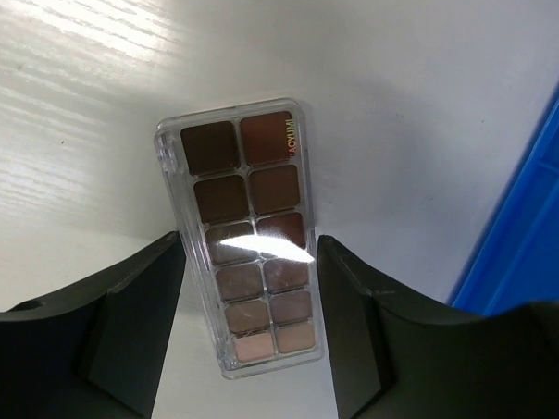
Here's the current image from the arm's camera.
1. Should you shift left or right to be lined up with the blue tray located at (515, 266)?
right
